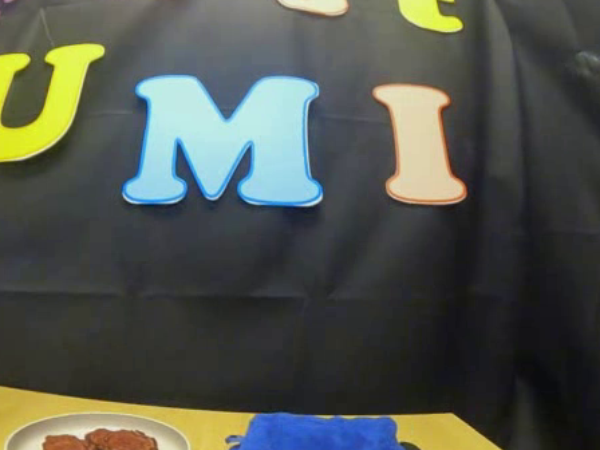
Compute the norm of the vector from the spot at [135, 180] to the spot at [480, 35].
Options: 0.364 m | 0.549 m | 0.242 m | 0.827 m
0.827 m
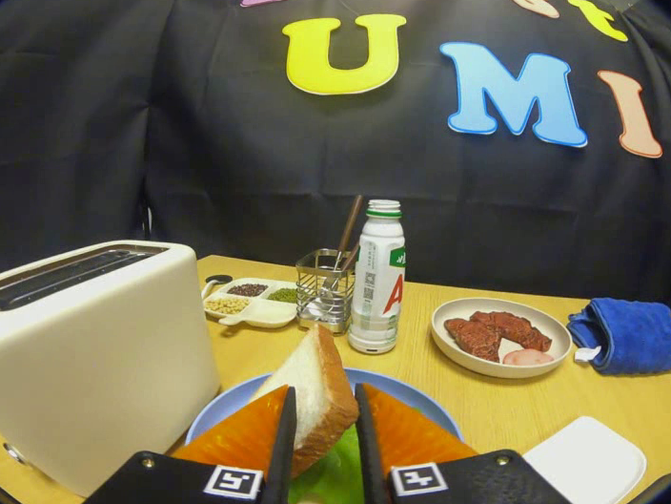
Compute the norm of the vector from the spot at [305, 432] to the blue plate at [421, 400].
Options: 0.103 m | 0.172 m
0.172 m
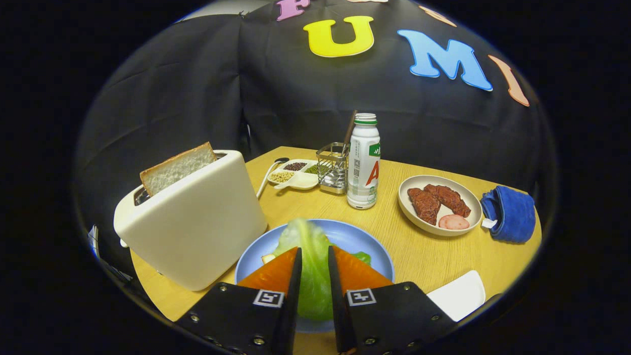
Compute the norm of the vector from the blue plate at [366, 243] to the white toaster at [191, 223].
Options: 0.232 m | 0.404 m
0.232 m
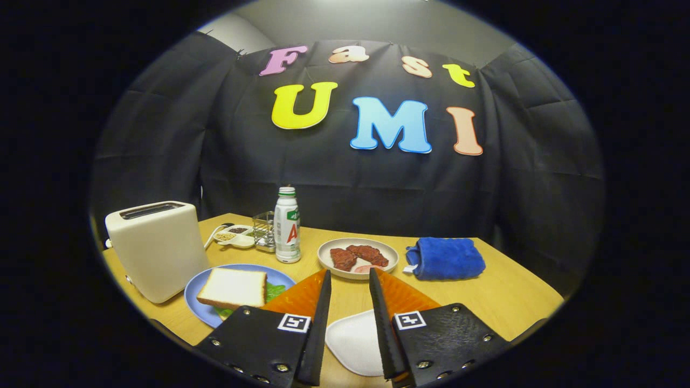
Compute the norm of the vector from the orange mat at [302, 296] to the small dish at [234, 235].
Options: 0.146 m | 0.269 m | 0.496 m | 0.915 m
0.496 m
